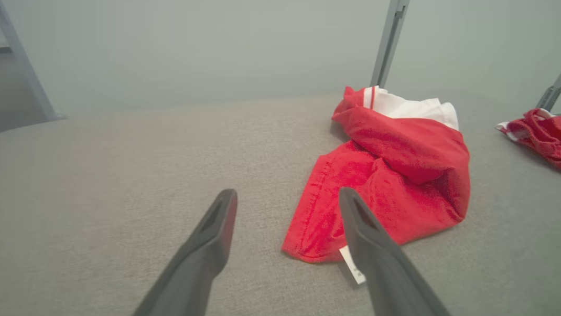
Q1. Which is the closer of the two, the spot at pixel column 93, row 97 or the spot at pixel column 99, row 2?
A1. the spot at pixel column 99, row 2

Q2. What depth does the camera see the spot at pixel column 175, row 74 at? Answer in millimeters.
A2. approximately 744 mm

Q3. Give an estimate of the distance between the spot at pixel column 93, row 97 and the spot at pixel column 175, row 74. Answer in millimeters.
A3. approximately 233 mm

